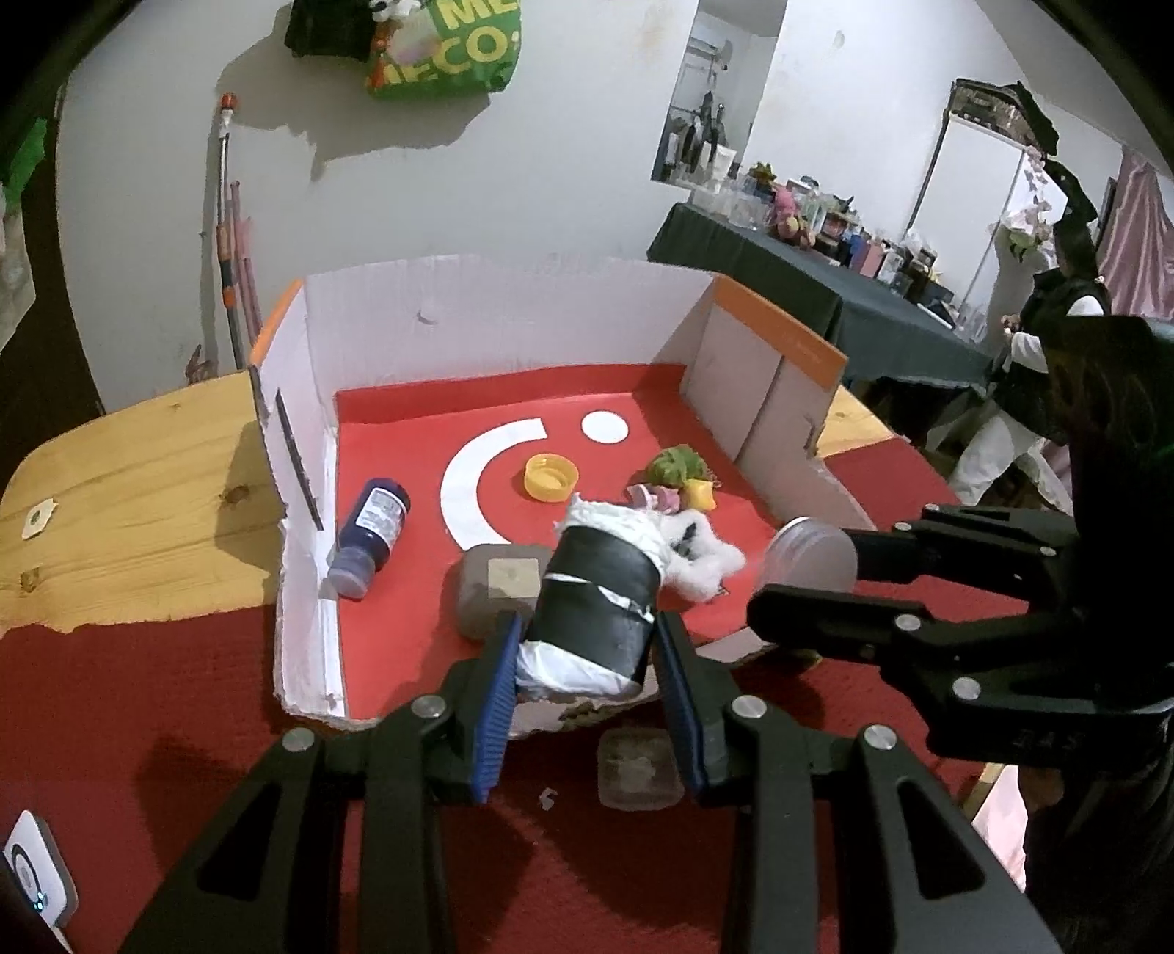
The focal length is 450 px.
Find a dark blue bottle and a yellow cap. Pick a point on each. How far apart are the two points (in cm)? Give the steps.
Dark blue bottle: pixel (371, 536), depth ≈ 18.5 cm
Yellow cap: pixel (549, 478), depth ≈ 25.5 cm
Difference in the image plane ≈ 8.0 cm
Depth difference = 25.5 − 18.5 = 7.0 cm
Straight-line distance = √(difference in the image plane² + depth difference²) = √(8.0² + 7.0²) = 10.6 cm
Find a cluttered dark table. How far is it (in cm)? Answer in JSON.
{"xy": [808, 279], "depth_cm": 76.7}
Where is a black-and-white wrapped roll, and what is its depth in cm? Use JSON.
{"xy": [595, 602], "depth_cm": 11.1}
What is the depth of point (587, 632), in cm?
10.6
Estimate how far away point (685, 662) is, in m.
0.092
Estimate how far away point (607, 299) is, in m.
0.274
